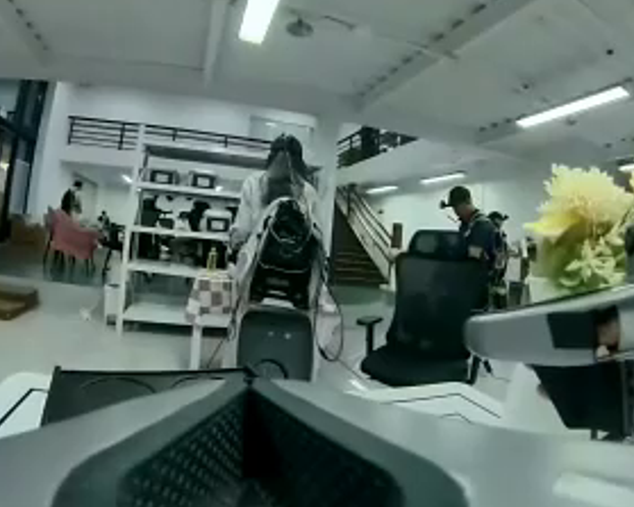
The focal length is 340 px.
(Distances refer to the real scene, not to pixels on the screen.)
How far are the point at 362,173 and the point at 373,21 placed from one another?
2.938 meters

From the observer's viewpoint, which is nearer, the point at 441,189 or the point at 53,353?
the point at 53,353

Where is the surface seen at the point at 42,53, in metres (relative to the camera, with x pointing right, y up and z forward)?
(-2.927, 2.165, 2.597)

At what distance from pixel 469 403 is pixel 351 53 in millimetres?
3377

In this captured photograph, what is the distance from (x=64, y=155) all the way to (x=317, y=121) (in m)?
3.636

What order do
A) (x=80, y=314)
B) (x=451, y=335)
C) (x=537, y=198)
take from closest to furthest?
(x=451, y=335)
(x=80, y=314)
(x=537, y=198)

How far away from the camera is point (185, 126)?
454.9cm

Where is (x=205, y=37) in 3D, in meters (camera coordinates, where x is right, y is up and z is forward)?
(-1.009, 2.067, 2.766)

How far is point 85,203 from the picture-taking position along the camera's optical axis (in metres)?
4.363

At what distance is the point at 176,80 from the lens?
11.087 feet

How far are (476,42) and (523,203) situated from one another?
3479 millimetres

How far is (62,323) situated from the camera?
8.745 ft

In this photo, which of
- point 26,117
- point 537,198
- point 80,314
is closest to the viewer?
point 80,314

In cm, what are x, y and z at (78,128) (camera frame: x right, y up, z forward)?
(-339.2, 177.8, 396.6)

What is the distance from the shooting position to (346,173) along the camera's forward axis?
542.3 cm

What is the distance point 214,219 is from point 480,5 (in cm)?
299.3

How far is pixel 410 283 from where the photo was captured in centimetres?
205.2

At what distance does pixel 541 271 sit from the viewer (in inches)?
11.98

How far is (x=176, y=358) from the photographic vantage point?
2.619 metres

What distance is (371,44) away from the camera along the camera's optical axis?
2.917 metres

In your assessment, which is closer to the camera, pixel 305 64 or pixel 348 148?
pixel 305 64

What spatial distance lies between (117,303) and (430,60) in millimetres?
3830

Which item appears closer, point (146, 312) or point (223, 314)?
point (223, 314)
